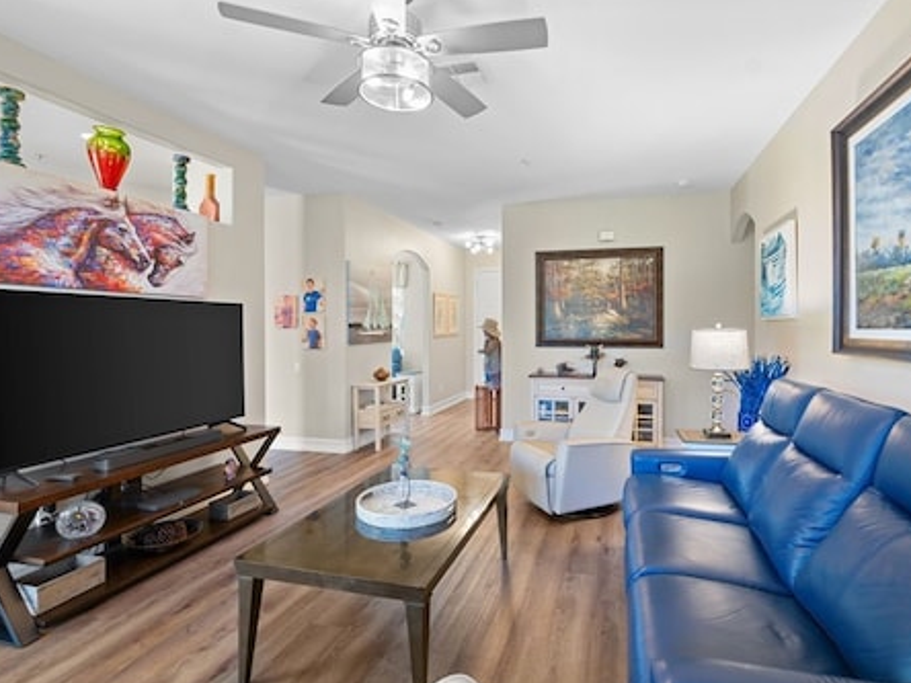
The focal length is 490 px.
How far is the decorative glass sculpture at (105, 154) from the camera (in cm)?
274.2
